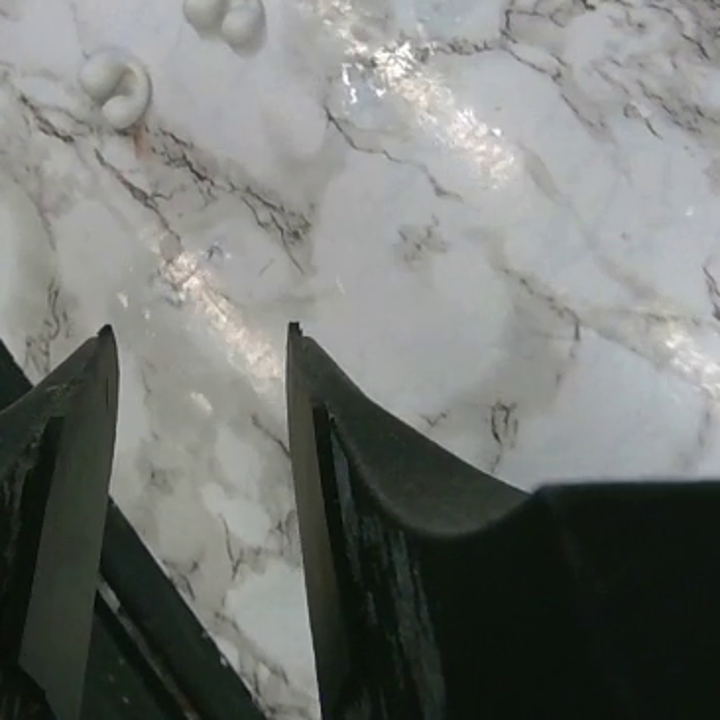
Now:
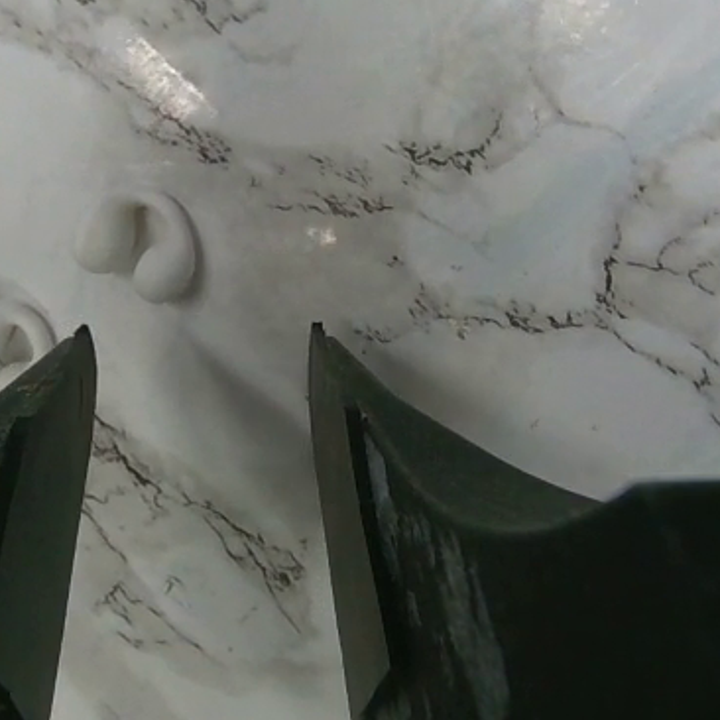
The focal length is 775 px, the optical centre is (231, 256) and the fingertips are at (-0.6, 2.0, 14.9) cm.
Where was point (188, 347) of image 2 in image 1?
[248, 79]
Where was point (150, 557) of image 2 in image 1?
[199, 234]
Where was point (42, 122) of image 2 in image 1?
out of view
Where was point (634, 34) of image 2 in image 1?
out of view
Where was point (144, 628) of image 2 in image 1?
[186, 291]
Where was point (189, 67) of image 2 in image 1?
out of view
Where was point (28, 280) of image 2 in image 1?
[136, 46]
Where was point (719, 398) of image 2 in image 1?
[565, 84]
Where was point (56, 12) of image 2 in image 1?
out of view
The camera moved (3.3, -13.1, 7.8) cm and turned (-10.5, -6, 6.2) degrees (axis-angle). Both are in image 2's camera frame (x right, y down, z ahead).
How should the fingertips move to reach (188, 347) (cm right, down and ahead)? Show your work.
Same point in image 1: (248, 79)
Lens distortion: small
Corrected for the turn = (248, 79) rotated by (10.5, 6, -6.2) degrees = (305, -86)
Shift in y = -86 - 347 = -433 px
Pixels from centre = -86 - 256 = -342 px
Depth = (focal length * move down - pixels from centre * move ahead) / shift = (775 * (-13.1) - (-342) * 7.8) / (-433) = (-10152.5 - (-2667.6)) / (-433) = -7484.9 / (-433) = 17.3 cm
Right of the camera = (x - centre x) * depth / focal length = (188 - 231) * 17.3 / 775 = -1.0 cm
Down from the camera = (y - centre y) * depth / focal length = (347 - 256) * 17.3 / 775 = 2.0 cm
Offset = (right, down, depth) - fingertips = (-1.0, 2.0, 17.3) - (-0.6, 2.0, 14.9) = (-0.4, 0.0, 2.4) cm
Between the fingers? no
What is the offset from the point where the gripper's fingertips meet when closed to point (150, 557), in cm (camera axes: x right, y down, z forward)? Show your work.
Same point in image 1: (199, 234)
Lens distortion: small
Corrected for the turn = (199, 234) rotated by (10.5, 6, -6.2) degrees = (270, 89)
Shift in y = 89 - 557 = -468 px
Pixels from centre = 89 - 256 = -167 px
Depth = (focal length * move down - pixels from centre * move ahead) / shift = (775 * (-13.1) - (-167) * 7.8) / (-468) = (-10152.5 - (-1302.6)) / (-468) = -8849.9 / (-468) = 18.9 cm
Right of the camera = (x - centre x) * depth / focal length = (150 - 231) * 18.9 / 775 = -2.0 cm
Down from the camera = (y - centre y) * depth / focal length = (557 - 256) * 18.9 / 775 = 7.3 cm
Offset = (right, down, depth) - fingertips = (-2.0, 7.3, 18.9) - (-0.6, 2.0, 14.9) = (-1.4, 5.3, 4.0) cm
Between the fingers? no
